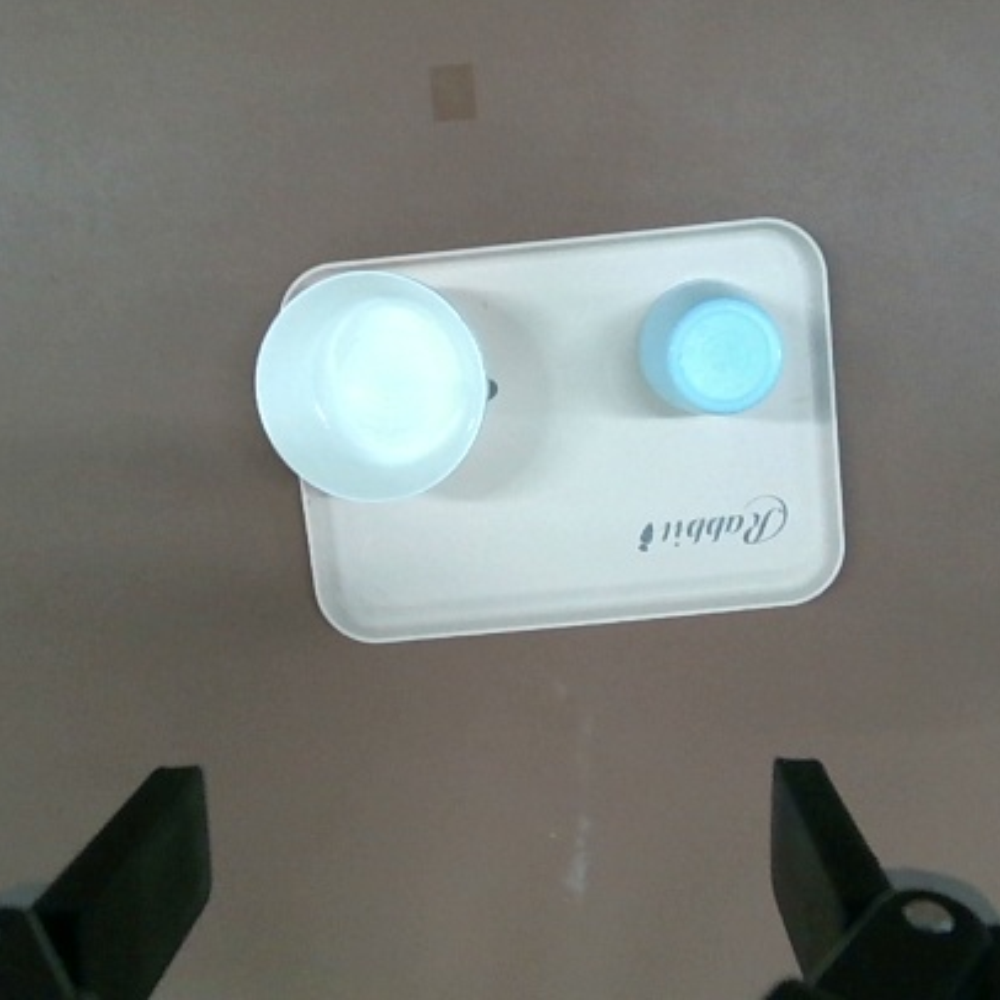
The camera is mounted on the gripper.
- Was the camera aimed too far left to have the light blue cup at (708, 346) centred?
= yes
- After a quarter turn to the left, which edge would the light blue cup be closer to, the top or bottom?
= top
